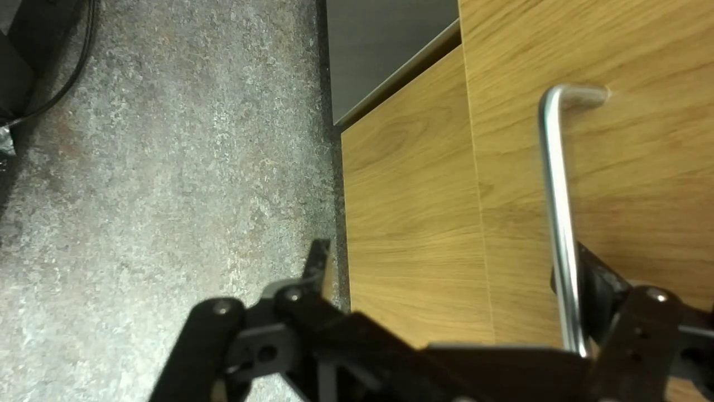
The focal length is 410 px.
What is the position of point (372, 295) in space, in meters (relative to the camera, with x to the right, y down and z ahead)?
(0.025, 0.168, 0.732)

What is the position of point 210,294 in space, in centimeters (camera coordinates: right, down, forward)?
(-28.9, 18.1, 79.9)

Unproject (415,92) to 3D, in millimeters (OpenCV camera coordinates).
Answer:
(82, -157, 587)

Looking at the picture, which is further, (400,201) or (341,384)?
(400,201)

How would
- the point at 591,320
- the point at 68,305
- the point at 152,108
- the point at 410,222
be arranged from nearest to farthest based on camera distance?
the point at 591,320, the point at 410,222, the point at 68,305, the point at 152,108

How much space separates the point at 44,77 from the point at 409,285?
728mm

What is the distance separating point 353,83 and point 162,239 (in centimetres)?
46.4

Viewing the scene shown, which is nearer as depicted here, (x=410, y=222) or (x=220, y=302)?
(x=220, y=302)

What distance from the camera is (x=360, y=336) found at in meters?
0.09

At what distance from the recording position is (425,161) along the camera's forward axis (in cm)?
56.5

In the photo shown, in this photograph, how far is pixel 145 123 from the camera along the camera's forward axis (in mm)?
790

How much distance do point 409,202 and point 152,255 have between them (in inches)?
19.69

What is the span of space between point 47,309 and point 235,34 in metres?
0.63

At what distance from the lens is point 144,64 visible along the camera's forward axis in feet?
2.64

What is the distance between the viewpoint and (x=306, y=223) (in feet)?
2.93

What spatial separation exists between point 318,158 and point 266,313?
32.41 inches

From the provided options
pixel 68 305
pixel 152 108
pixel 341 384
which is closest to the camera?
pixel 341 384

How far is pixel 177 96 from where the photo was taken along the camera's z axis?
2.690 feet

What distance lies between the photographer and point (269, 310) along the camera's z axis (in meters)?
0.11

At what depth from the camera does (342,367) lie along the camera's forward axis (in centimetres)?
8.9

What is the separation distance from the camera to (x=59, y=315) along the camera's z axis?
0.70 metres

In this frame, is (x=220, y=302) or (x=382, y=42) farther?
(x=382, y=42)

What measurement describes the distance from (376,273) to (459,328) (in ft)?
0.77
